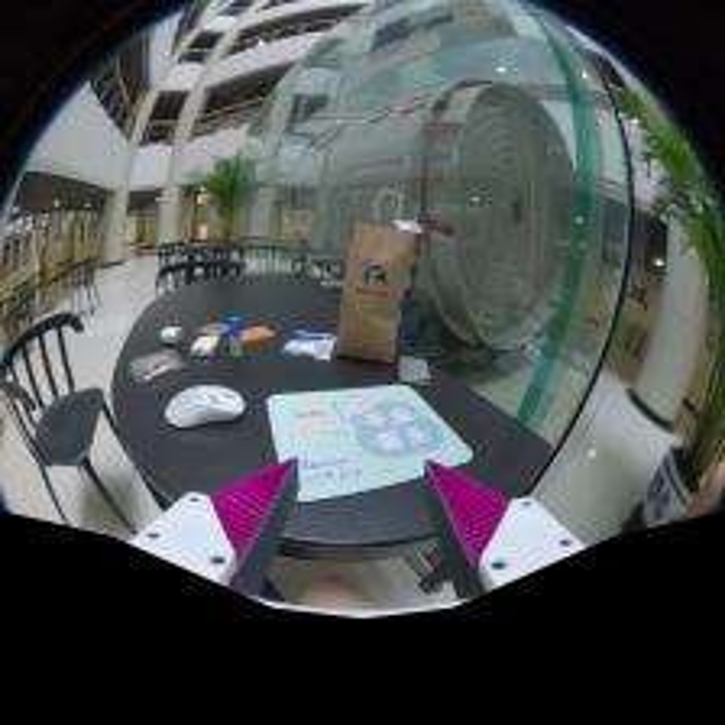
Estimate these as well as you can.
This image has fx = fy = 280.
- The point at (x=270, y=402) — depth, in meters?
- 0.430 m.
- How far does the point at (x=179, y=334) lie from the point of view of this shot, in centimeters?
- 56.6 cm.
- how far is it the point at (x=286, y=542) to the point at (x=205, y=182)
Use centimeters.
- Approximately 516.2 cm.
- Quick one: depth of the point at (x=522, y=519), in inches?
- Estimated at 3.3 in.
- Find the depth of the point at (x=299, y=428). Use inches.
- I'd estimate 15.2 in.
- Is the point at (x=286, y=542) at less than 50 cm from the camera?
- Yep
